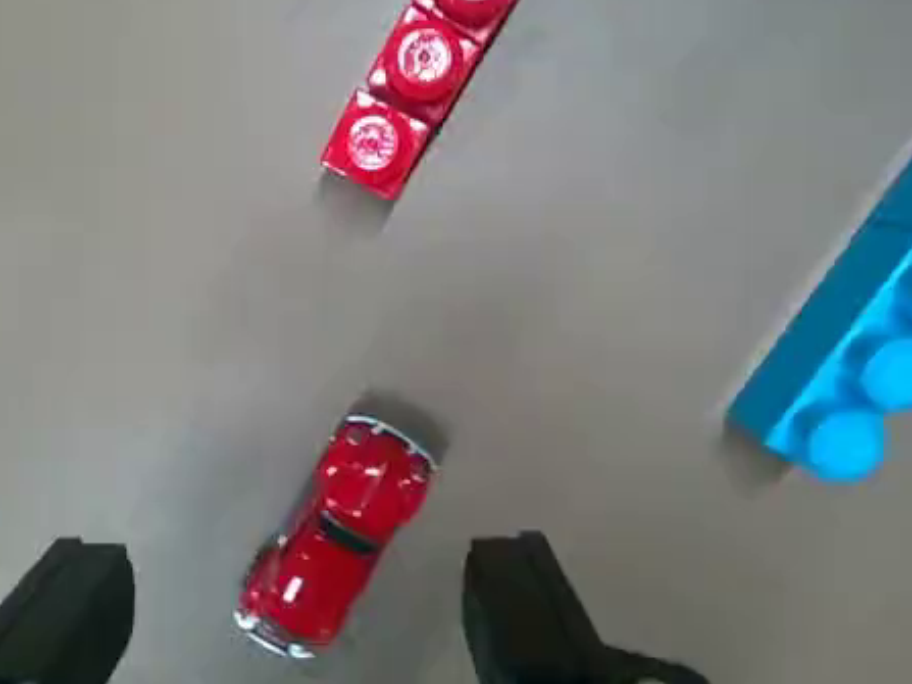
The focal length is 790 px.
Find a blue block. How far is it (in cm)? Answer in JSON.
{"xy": [908, 286], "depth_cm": 27.6}
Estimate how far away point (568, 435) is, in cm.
34.0
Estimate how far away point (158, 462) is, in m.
0.355
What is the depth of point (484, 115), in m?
0.318
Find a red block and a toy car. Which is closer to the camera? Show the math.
Red block: at (374, 145), depth ≈ 28.1 cm
Toy car: at (366, 491), depth ≈ 31.6 cm
Depths: 28.1 < 31.6
Closer: red block
